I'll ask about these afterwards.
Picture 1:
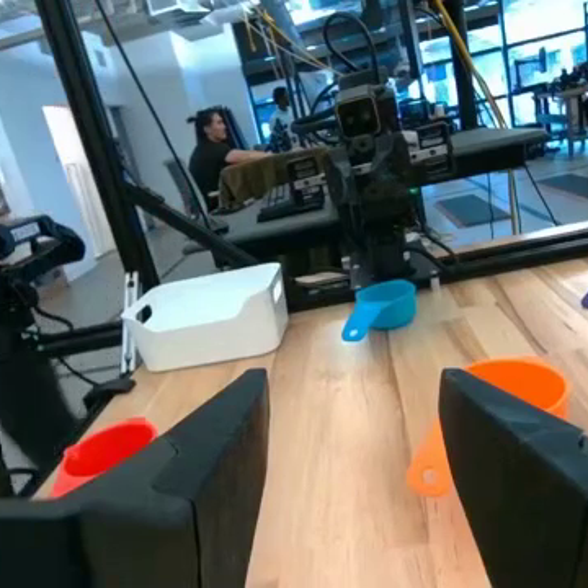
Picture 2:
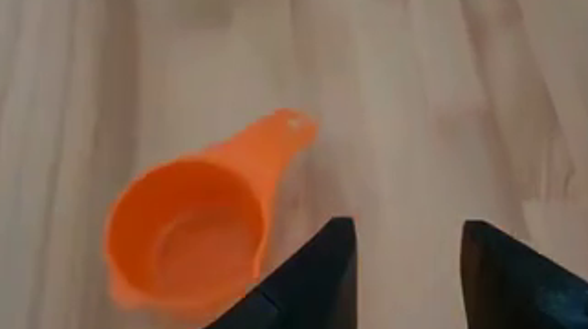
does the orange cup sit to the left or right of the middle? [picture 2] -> left
